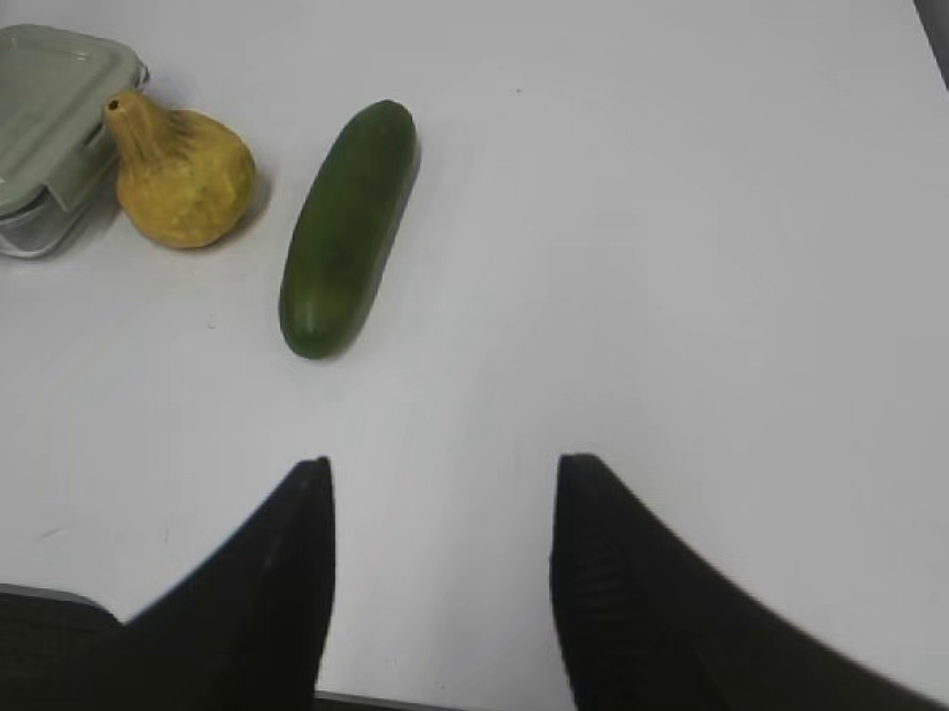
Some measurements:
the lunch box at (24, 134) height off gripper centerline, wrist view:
Up by 0.9 cm
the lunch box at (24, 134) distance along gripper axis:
31.1 cm
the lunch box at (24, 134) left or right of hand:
Left
